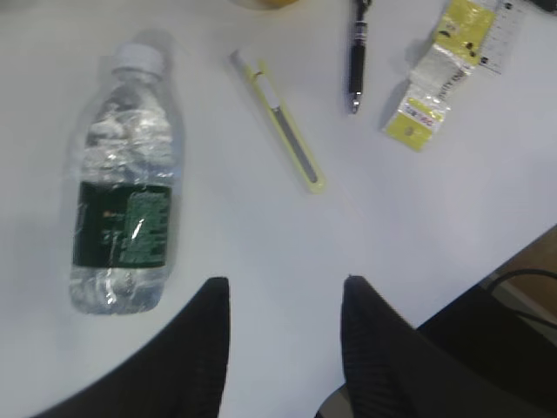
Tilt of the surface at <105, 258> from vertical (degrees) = 83
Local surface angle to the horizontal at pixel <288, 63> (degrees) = 0
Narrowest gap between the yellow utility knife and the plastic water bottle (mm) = 55
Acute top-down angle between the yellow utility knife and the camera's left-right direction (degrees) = 59
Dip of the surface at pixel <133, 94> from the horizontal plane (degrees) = 25
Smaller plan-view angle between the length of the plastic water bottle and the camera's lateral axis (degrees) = 87
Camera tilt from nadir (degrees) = 7
